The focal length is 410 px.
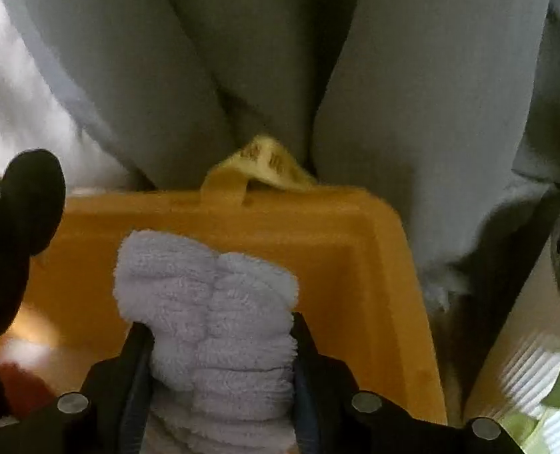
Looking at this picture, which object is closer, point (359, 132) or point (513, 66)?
point (513, 66)

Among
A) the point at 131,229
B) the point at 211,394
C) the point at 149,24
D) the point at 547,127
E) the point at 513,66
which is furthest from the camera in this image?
the point at 547,127

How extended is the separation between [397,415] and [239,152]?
12.6 cm

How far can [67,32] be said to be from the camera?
0.161 metres

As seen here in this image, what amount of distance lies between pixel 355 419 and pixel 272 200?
0.125 m

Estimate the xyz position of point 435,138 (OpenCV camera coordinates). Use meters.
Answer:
(0.072, -0.039, 0.176)

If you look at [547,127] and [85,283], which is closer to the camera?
[85,283]

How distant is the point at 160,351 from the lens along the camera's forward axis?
9.8cm

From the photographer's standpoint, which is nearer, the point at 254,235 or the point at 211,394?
the point at 211,394

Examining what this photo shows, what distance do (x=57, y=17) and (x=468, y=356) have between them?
33.7 cm

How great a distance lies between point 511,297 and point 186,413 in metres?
0.281

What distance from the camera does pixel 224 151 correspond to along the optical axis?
0.228m

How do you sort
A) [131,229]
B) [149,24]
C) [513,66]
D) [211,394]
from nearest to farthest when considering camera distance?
[211,394], [513,66], [149,24], [131,229]

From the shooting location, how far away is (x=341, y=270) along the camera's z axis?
0.650ft

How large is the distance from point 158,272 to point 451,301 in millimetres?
259

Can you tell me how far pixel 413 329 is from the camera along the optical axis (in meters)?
0.142

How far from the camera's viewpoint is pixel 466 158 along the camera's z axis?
0.185 metres

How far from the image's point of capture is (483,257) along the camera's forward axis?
0.289 m

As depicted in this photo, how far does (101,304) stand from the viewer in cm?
22.5

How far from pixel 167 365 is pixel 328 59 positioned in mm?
172

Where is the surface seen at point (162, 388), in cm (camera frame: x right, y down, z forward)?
(-3.0, 4.3, 9.9)

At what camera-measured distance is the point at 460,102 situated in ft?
0.517

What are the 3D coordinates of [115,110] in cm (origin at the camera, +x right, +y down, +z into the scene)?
(-8.7, -6.3, 20.3)
